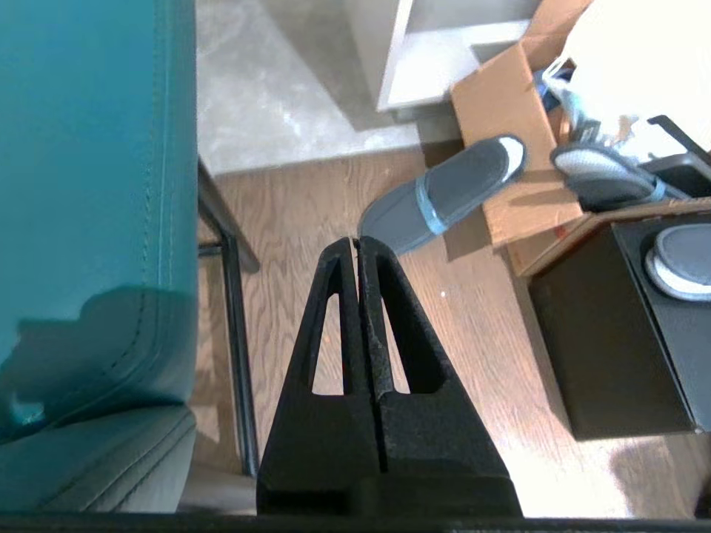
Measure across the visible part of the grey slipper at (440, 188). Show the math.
Physical size ≈ 9.2 cm
Opposite edges: (429, 169), (459, 220)
Apparent size = √((459 - 429)² + (220 - 169)²) = 59 px
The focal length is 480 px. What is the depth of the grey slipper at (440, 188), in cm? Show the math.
Distance from the camera = focal length · physical size / apparent size = 480 · 9.2 / 59 = 74.8 cm
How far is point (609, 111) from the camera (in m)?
0.659
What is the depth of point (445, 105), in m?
0.931
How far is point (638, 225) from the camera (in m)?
0.592
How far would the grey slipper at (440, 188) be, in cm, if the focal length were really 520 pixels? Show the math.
Distance from the camera = focal length · physical size / apparent size = 520 · 9.2 / 59 = 81.1 cm
